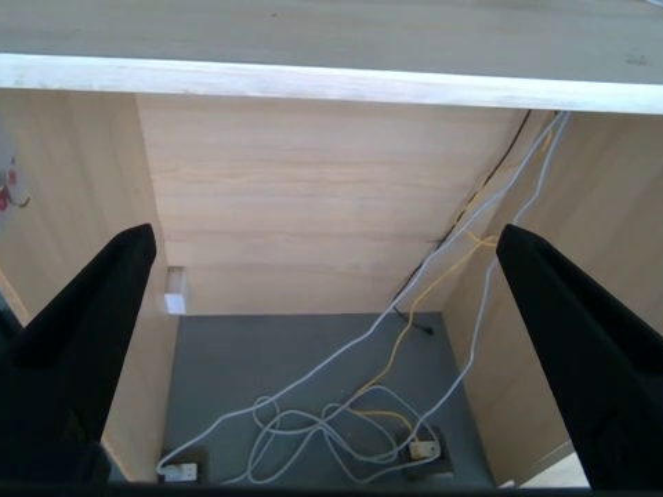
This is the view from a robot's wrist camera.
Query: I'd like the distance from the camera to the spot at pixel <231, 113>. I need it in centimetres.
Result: Maybe 86.9 cm.
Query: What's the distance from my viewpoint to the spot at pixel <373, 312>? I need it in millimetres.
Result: Its depth is about 1422 mm.
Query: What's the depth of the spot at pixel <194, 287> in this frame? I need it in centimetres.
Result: Its depth is about 123.6 cm.
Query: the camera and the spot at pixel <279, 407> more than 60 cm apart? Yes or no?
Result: Yes
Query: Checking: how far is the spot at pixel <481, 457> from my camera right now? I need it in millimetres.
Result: Estimated at 1195 mm.
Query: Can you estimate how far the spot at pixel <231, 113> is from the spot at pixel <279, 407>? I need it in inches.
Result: About 29.7 in apart.
